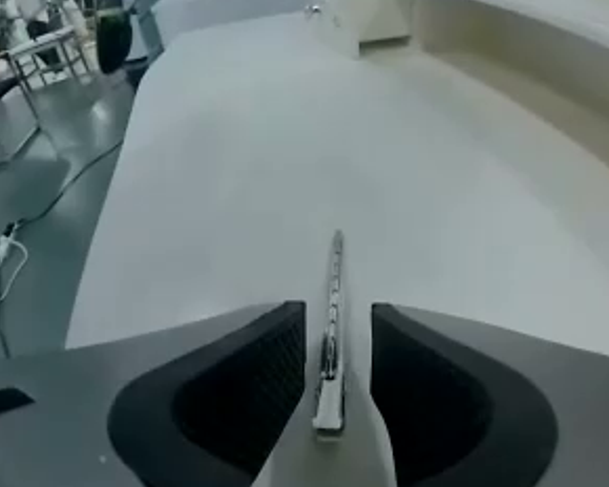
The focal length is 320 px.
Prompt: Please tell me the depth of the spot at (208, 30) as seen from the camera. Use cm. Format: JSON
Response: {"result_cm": 45.9}

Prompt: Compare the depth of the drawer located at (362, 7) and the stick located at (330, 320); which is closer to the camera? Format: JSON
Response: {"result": "stick"}

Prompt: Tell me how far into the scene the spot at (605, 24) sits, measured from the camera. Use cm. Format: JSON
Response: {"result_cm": 9.8}

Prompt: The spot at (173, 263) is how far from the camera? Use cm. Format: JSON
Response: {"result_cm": 16.3}

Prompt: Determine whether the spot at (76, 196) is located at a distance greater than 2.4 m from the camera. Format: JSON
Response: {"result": false}

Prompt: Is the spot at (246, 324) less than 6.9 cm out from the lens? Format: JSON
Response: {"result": false}

